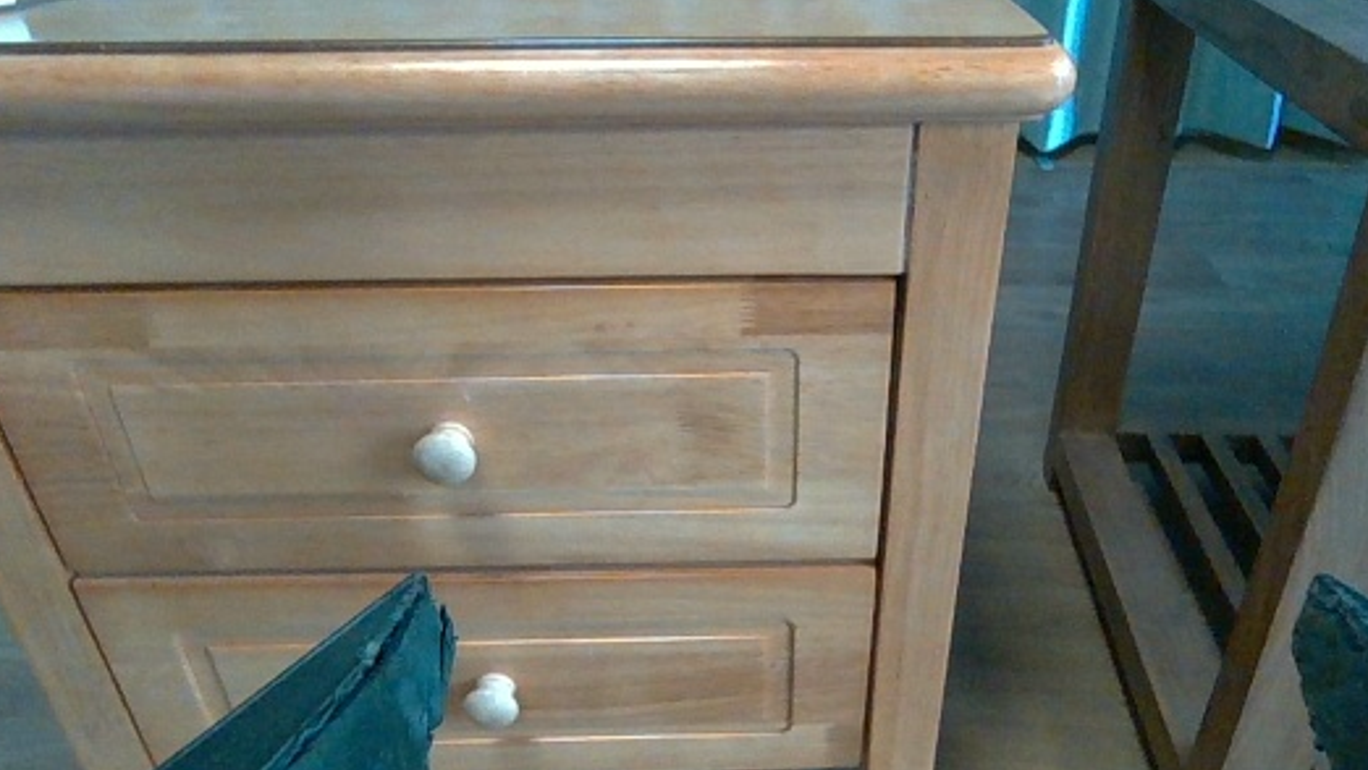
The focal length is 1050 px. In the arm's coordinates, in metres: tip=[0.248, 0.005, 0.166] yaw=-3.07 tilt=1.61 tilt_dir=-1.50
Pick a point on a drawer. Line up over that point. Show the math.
Drawer: pixel (197, 430)
Going straight down, the gripper lands: below the image
Error right in the image ≈ -0.249 m
Error up in the image ≈ 0.293 m
Image right, in the arm's axes = (cos(yaw), sin(yaw)) = (cos(-3.07), sin(-3.07)) = (-0.997, -0.072)
Image up, in the arm's axes = (-sin(yaw), cos(yaw)) = (0.072, -0.997)
Move = error right × image right + error up × image up = -0.249 × (-0.997, -0.072) + 0.293 × (0.072, -0.997) = (0.269, -0.274) m
Goal = tip + move = (0.248, 0.005) + (0.269, -0.274) = (0.517, -0.269) m
Distance to move = √(0.269² + (-0.274)²) = 0.384 m
Lined up already (within 0.02 m)? 0.384 ≥ 0.02, so no
